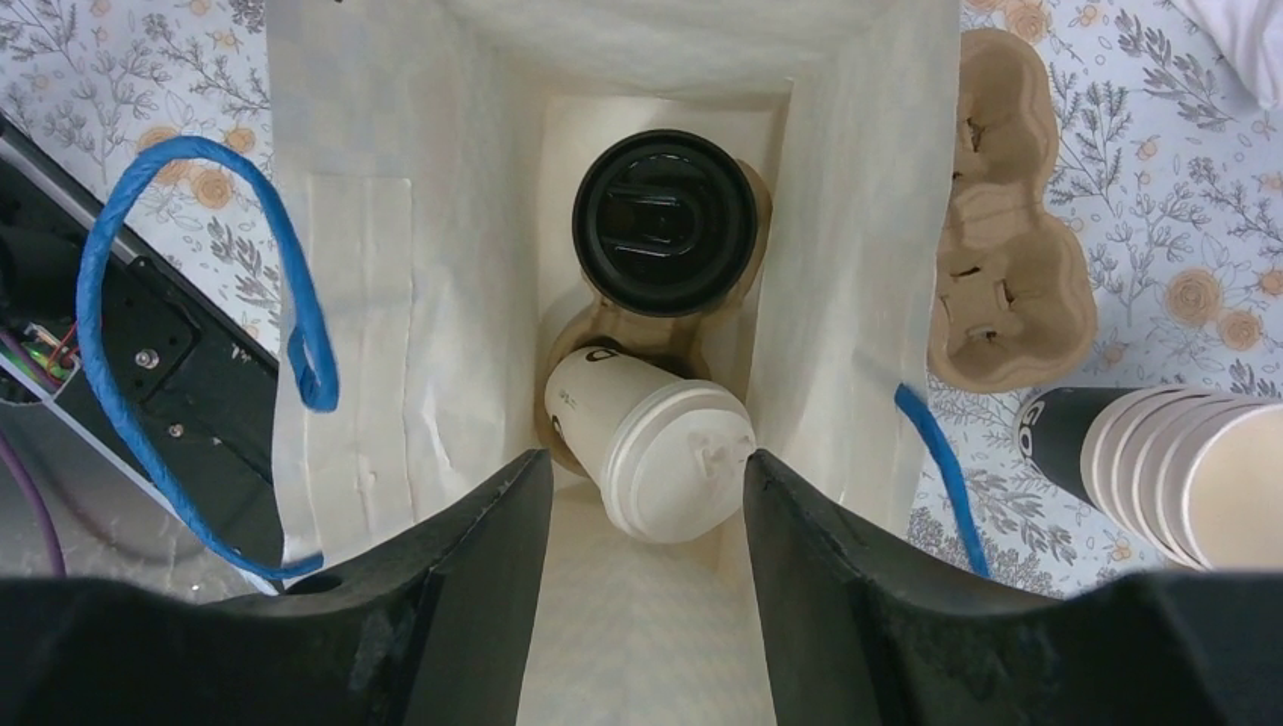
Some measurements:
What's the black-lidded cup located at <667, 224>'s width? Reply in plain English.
From the image, the width of the black-lidded cup located at <667, 224> is estimated at 8.9cm.

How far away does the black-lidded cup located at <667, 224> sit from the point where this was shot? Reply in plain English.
Along the camera's viewing axis, the black-lidded cup located at <667, 224> is 31.4cm out.

